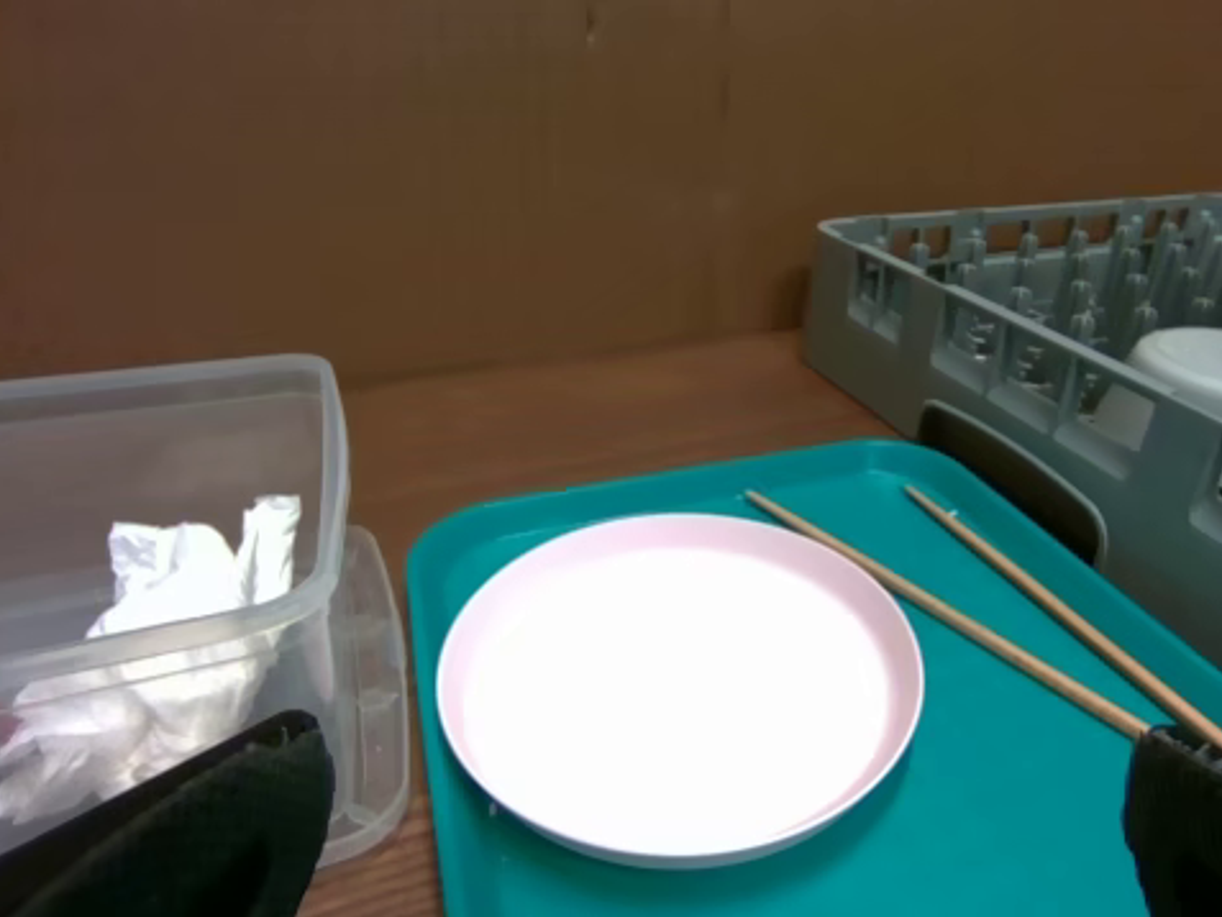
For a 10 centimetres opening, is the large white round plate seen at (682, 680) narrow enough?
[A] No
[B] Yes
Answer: [A] No
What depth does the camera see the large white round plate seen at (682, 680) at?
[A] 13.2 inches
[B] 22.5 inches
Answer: [A] 13.2 inches
